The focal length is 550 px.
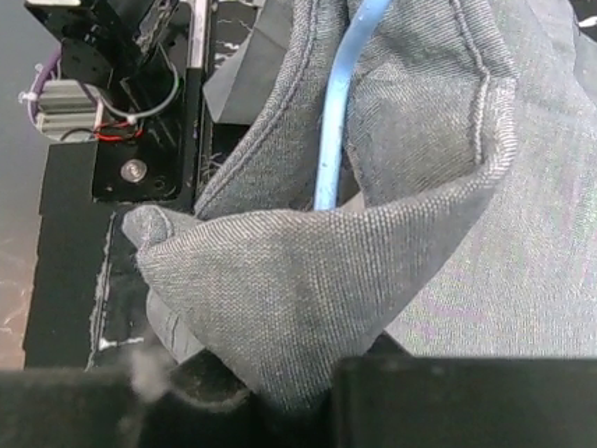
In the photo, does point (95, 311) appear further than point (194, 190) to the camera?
No

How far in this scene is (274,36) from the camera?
1.328ft

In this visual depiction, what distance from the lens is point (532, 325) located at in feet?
0.754

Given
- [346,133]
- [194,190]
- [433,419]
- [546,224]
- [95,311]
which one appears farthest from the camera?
[194,190]

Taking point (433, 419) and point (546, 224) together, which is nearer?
point (433, 419)

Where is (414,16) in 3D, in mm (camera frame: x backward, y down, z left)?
(-83, -32, -18)

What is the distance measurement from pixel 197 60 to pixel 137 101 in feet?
0.274

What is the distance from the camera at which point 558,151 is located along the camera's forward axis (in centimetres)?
25.6

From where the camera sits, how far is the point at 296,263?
6.6cm

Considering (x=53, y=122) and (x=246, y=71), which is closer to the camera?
(x=246, y=71)

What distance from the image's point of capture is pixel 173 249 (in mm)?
80

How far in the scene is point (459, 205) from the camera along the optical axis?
65 mm

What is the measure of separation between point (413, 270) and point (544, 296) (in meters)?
0.194

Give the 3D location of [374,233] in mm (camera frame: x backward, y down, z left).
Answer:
(-63, 1, -9)

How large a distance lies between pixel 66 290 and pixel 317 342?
39.9cm

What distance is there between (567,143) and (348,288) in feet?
0.768

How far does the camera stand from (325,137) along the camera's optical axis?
88 millimetres

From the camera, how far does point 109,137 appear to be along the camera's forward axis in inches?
18.07

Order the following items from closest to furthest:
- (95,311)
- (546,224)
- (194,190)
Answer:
(546,224) → (95,311) → (194,190)

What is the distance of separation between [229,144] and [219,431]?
1.405 feet

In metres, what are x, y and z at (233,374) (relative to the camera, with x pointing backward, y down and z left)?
(-0.078, 0.021, 0.009)

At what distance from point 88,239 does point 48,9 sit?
17.1cm

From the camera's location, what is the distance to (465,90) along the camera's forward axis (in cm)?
7.6
